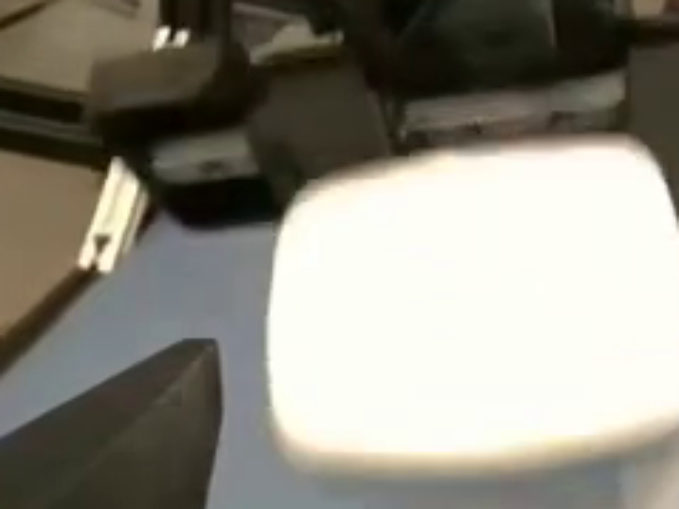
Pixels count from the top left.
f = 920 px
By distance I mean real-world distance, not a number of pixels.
What's the straight distance from the spot at (214, 169) over to the spot at (365, 299)?
roughly 4.4 in
Checking: how far is the spot at (123, 385) from my camera right now?
roughly 3.7 in
The spot at (214, 169) vs the spot at (365, 299): is the first one nearer the camera?
nope
distance camera the spot at (632, 362)
roughly 4.2 in
So is the spot at (399, 35) further from the camera than 10 in, would you say?
nope
What's the depth to the spot at (126, 98)?
roughly 8.2 in
